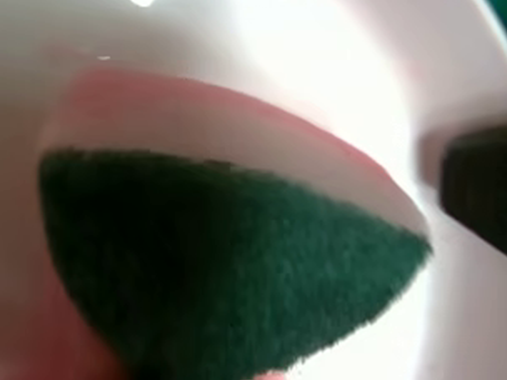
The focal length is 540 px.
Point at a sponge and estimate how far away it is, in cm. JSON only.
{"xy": [237, 240], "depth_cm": 7.1}
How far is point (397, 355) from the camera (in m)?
0.115
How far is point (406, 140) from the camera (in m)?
0.101
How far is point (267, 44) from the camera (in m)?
0.094
